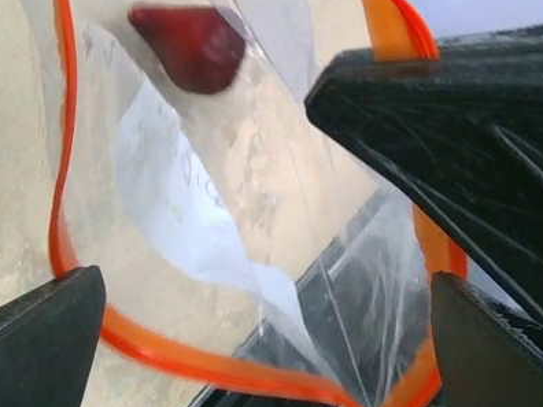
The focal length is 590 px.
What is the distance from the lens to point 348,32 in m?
0.489

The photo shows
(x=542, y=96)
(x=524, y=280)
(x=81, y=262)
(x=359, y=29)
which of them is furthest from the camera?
(x=359, y=29)

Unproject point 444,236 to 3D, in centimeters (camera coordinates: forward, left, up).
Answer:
(14.0, -4.1, -0.8)

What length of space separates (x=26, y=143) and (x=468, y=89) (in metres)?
0.251

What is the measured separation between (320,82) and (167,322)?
0.866 feet

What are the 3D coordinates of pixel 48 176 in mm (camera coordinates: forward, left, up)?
(307, 114, 14)

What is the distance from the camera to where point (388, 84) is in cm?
11.2

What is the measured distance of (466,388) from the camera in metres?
0.116

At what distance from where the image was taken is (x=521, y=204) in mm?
120

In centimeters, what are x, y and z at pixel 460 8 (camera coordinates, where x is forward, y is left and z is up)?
(54.8, -17.9, 18.5)

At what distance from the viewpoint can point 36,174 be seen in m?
0.303

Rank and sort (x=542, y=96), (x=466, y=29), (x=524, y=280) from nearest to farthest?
(x=542, y=96)
(x=524, y=280)
(x=466, y=29)

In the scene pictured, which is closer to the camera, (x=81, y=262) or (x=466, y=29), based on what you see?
(x=81, y=262)

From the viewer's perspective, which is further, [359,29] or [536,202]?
[359,29]

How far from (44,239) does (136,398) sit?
0.345 feet

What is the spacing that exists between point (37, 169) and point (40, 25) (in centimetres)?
7.5

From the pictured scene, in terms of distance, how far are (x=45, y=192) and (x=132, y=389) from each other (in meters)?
0.120

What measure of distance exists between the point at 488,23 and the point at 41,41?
40.5 cm

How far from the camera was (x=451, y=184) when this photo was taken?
0.403 feet

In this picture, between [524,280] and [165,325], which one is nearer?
[524,280]

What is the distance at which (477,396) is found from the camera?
0.109 metres

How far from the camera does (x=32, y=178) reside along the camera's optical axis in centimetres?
30.1

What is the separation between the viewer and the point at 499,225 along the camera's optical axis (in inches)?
4.91
